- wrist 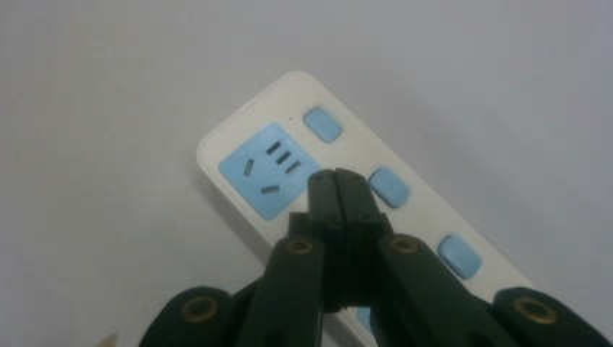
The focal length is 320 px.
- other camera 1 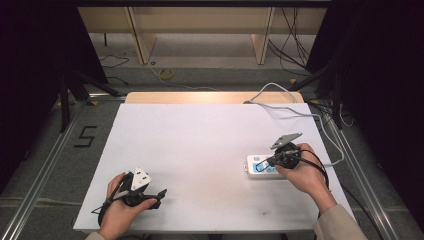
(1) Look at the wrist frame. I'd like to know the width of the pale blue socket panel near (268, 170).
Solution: Approx. 34 mm
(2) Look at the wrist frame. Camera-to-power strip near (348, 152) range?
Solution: Approx. 146 mm
